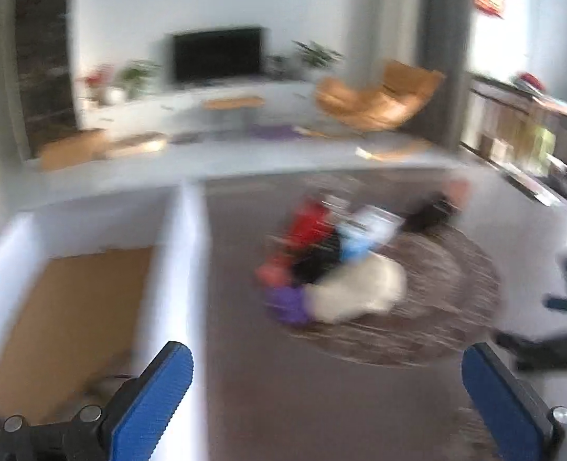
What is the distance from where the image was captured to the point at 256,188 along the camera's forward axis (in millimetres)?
672

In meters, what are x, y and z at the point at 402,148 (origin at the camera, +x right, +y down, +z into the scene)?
(0.959, -0.686, 2.457)

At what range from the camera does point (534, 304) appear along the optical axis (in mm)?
356

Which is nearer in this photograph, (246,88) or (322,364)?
(322,364)

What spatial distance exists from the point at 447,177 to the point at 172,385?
0.789 m

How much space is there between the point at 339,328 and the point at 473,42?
2.824 m

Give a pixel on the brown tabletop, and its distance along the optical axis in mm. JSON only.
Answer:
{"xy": [311, 423], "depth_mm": 265}

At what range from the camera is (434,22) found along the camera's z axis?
7.368ft

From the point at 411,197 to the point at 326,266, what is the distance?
1.128ft

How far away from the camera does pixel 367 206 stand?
1.956ft

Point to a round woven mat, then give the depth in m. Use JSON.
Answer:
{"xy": [431, 314], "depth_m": 0.364}

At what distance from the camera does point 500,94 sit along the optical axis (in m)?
2.068

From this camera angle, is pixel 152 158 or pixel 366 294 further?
pixel 152 158

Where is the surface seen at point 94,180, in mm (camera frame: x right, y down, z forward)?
(-1461, -397, 2149)

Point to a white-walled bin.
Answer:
[170, 286]

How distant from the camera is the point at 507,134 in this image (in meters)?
2.153

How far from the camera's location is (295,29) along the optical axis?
2.663 metres

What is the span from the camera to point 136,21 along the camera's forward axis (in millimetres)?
2369

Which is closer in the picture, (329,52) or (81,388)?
(81,388)

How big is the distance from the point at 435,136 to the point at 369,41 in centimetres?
119.6
